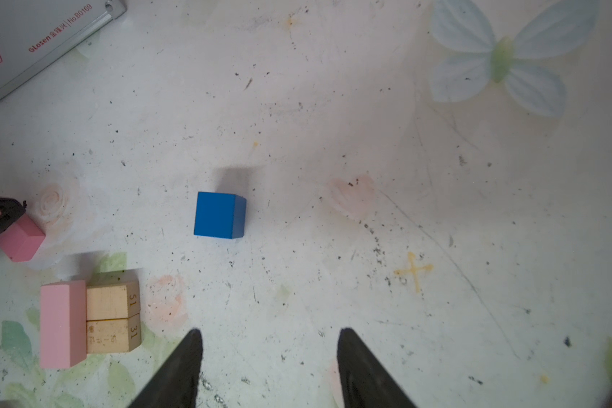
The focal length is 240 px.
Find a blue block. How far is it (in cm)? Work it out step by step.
Pixel: (220, 208)
Endpoints: (218, 237), (222, 193)
Apparent span = √((222 - 218)² + (237 - 193)²) = 44 px
Real span ≈ 3.0 cm
Distance = focal length × real span / apparent span = 240 × 3.0 / 44 = 16.4 cm
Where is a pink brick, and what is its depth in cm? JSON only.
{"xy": [62, 296], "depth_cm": 19.2}
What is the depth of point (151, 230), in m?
0.215
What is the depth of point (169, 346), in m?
0.203
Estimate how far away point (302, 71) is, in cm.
20.1
